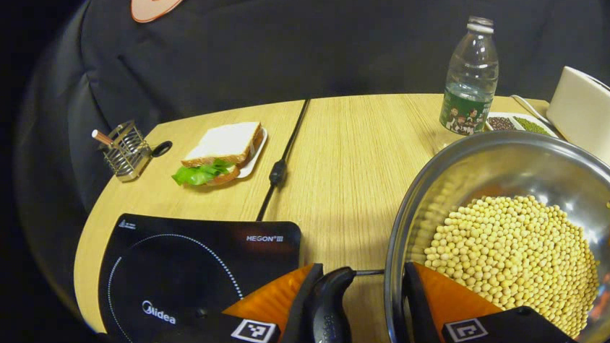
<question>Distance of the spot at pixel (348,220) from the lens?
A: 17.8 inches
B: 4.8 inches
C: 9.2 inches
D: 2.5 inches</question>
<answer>C: 9.2 inches</answer>
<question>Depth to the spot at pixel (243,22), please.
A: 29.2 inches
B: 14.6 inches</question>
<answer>B: 14.6 inches</answer>
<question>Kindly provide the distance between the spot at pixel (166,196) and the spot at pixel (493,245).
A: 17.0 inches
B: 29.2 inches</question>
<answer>A: 17.0 inches</answer>
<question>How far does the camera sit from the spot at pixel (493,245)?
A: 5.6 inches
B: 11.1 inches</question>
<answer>A: 5.6 inches</answer>
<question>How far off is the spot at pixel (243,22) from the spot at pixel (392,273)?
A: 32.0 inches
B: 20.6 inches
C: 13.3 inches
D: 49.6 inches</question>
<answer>B: 20.6 inches</answer>
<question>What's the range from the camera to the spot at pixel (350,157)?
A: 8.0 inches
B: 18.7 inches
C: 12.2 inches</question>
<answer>C: 12.2 inches</answer>
